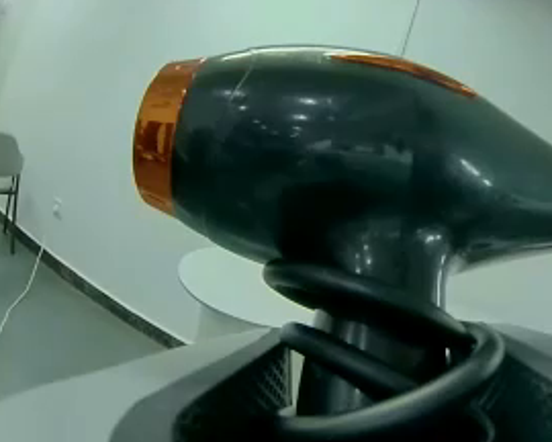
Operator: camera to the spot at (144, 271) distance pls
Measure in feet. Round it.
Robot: 5ft
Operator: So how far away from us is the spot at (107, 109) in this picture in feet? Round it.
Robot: 5ft
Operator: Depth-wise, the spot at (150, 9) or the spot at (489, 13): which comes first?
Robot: The spot at (489, 13)
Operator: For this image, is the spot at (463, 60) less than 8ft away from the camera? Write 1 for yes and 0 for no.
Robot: 1
